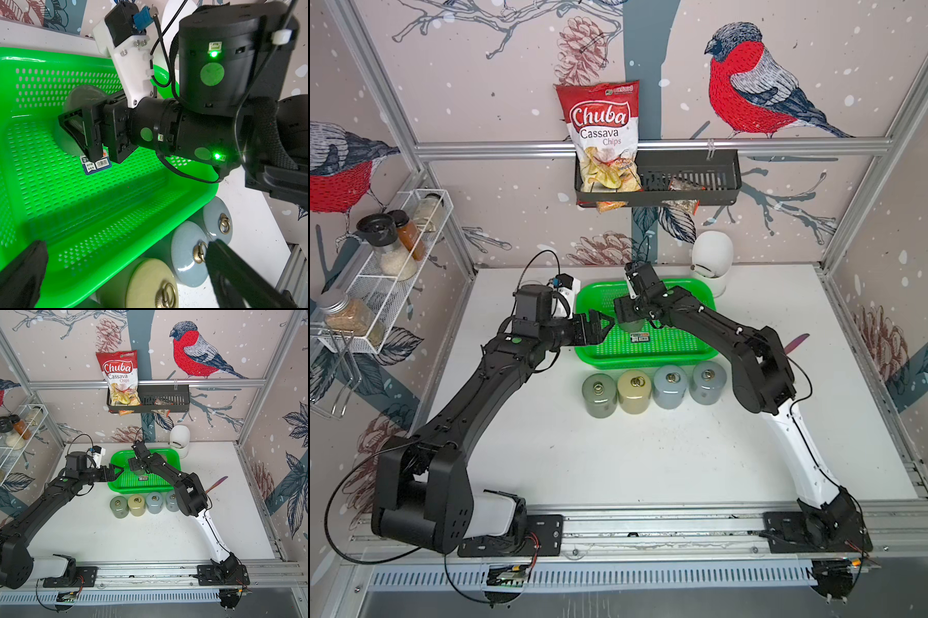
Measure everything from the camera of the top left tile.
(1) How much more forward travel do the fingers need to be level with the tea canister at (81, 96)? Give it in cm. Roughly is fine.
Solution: Still 19 cm.
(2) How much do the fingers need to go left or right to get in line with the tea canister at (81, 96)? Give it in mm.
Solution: Should be 64 mm to the left.
